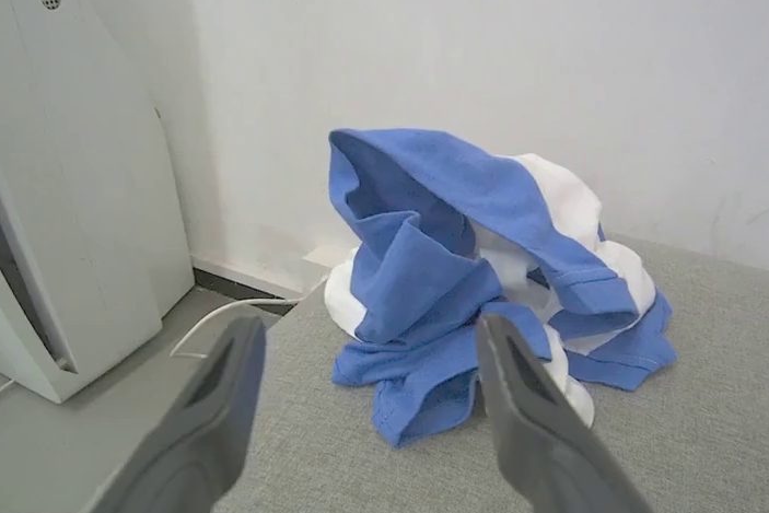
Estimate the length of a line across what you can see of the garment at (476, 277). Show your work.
Physical span ≈ 20.8 cm
Opposite edges: (325, 292), (640, 261)
Apparent span = sqrt((640 - 325)^2 + (292 - 261)^2) = 317 px
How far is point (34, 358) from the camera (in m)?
0.769
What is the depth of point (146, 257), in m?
0.906
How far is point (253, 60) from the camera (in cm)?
78.1
